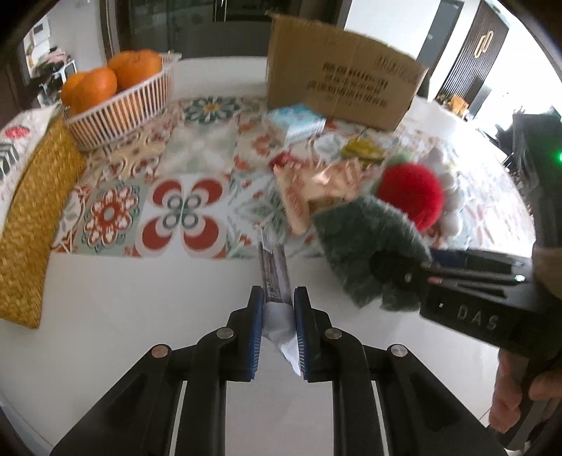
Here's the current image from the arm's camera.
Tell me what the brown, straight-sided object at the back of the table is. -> It is a cardboard box.
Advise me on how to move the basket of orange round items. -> Keep it level and support its base.
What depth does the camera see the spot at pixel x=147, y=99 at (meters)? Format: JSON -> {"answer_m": 0.223}
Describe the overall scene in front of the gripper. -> A white table is partly covered by a patterned cloth with floral tiles. On it are a basket of orange round items, a cardboard box and a cluster of small items including soft toys. A black gripper reaches in from the bottom, and another black device and part of a hand are on the right.
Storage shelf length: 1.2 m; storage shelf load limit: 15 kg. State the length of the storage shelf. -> The storage shelf is 1.2 m long.
